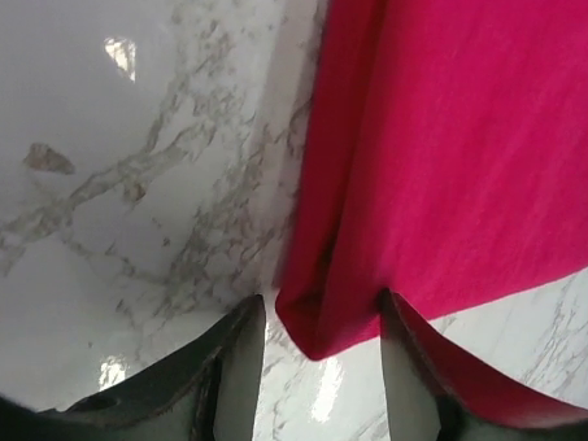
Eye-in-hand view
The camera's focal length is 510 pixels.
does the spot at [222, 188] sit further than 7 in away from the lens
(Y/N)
N
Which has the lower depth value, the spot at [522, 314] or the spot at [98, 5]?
the spot at [98, 5]
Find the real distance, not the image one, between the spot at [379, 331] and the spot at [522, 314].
roughly 6.1 in
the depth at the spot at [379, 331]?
roughly 6.1 in
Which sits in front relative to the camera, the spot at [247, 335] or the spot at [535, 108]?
the spot at [247, 335]
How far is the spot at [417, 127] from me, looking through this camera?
roughly 5.0 in
